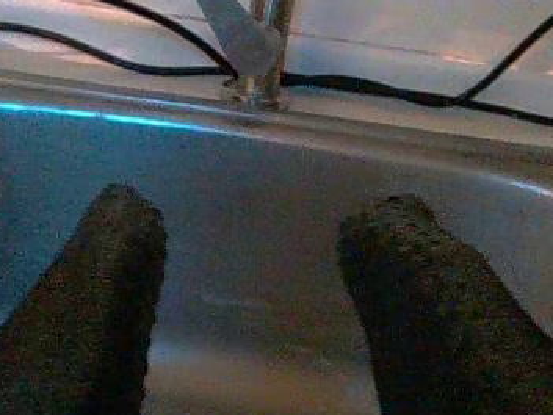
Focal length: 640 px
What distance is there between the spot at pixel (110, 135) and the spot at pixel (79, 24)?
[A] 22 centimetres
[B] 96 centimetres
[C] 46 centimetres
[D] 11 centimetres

[D]

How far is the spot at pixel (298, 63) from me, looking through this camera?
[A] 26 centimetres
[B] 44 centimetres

[B]

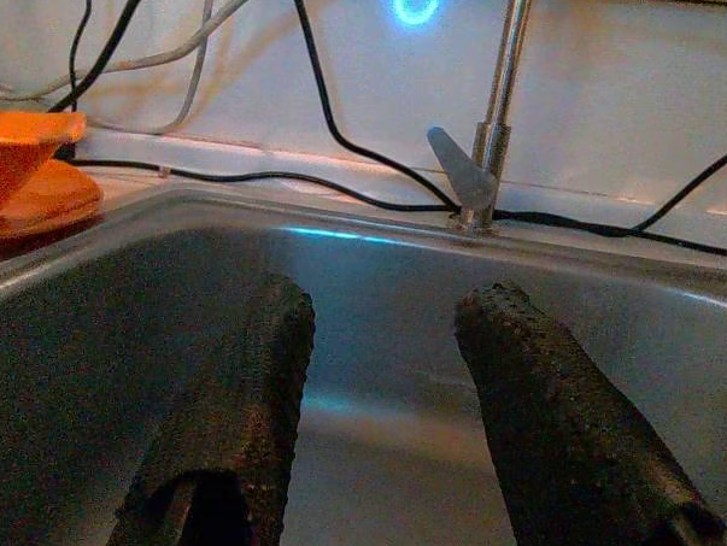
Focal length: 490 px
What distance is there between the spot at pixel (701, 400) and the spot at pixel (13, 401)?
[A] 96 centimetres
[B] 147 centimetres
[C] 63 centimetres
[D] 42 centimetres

[D]

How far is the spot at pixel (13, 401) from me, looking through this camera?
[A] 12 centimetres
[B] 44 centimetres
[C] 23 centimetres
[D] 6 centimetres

[C]

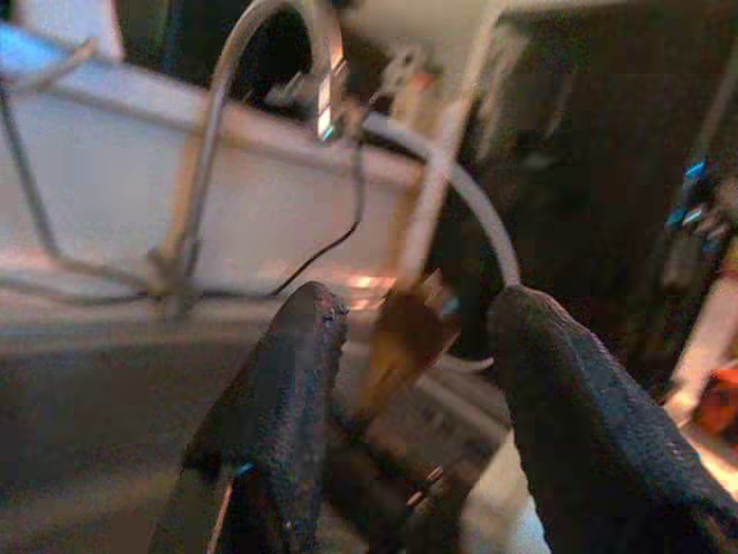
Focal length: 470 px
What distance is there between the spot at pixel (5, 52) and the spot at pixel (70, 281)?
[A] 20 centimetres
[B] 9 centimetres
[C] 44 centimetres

[A]

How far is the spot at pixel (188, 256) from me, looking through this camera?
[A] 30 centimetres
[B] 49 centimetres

[B]

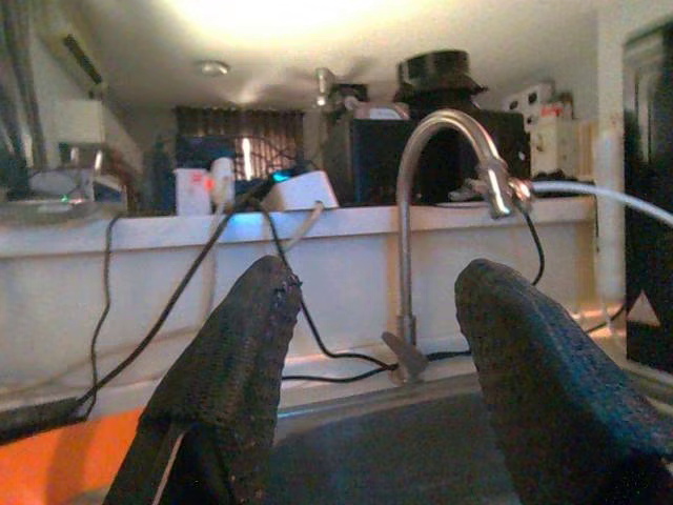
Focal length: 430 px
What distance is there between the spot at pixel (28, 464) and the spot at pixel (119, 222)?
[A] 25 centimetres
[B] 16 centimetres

[A]

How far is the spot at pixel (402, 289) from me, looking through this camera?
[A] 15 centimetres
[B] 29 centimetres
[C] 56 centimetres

[C]

